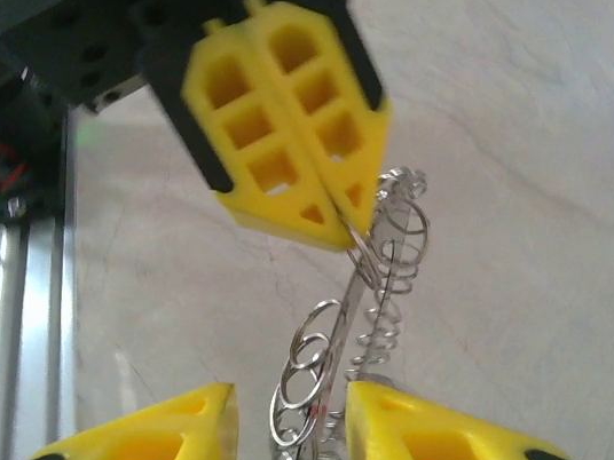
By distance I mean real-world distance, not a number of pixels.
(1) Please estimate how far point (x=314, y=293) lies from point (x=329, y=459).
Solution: They're about 109 mm apart.
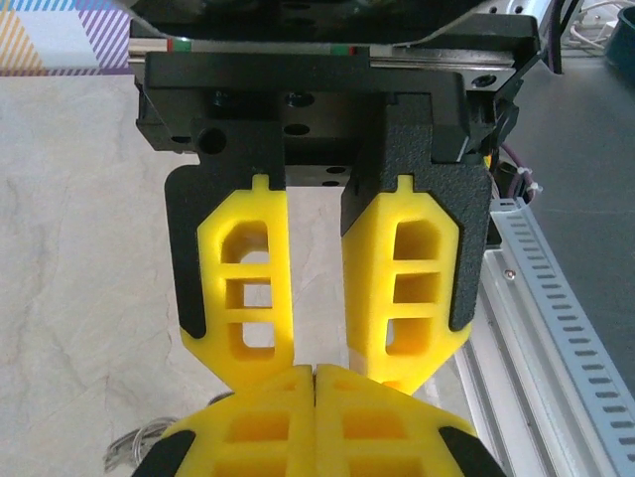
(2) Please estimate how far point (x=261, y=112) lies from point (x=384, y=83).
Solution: They're about 29 mm apart.
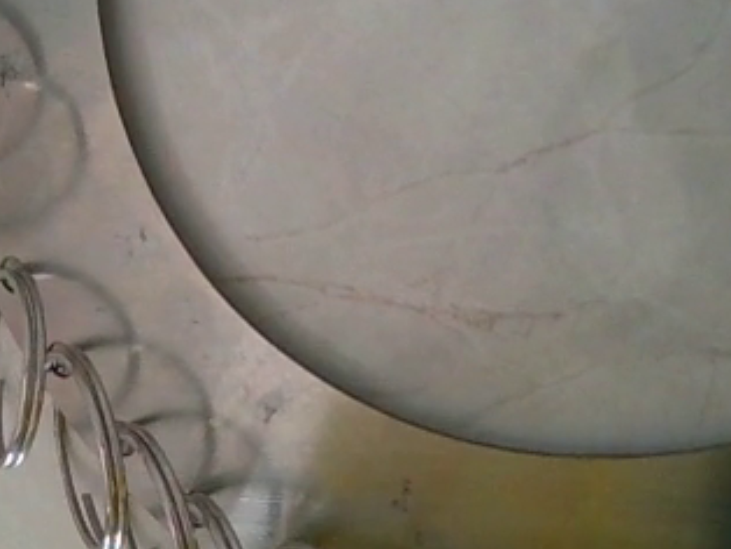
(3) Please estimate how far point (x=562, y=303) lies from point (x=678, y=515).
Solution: They're about 21 mm apart.
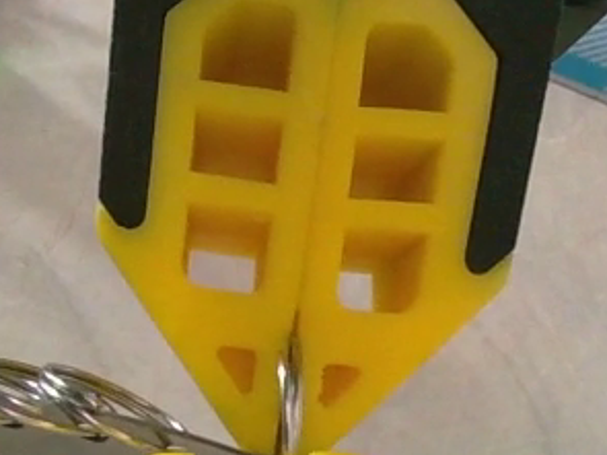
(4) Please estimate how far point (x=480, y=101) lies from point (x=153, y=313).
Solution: They're about 45 mm apart.
